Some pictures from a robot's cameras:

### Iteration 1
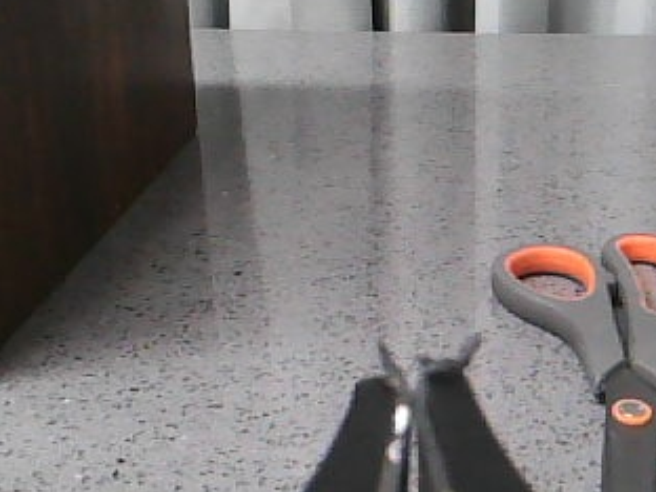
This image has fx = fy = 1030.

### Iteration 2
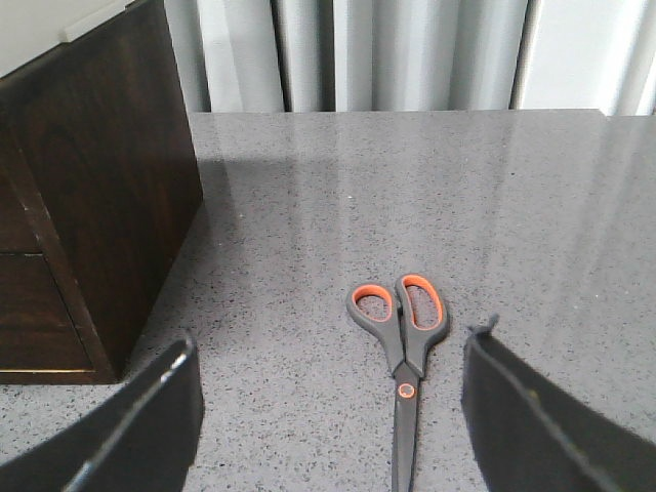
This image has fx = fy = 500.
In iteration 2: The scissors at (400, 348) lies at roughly 355 mm from the camera.
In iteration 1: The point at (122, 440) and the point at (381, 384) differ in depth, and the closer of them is the point at (381, 384).

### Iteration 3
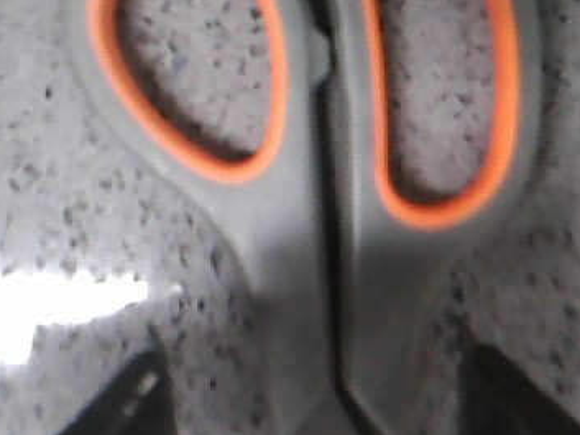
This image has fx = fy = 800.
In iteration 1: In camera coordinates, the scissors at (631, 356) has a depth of 307 mm.
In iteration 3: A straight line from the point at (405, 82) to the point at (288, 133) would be 24 mm long.
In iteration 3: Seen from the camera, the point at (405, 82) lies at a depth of 136 mm.
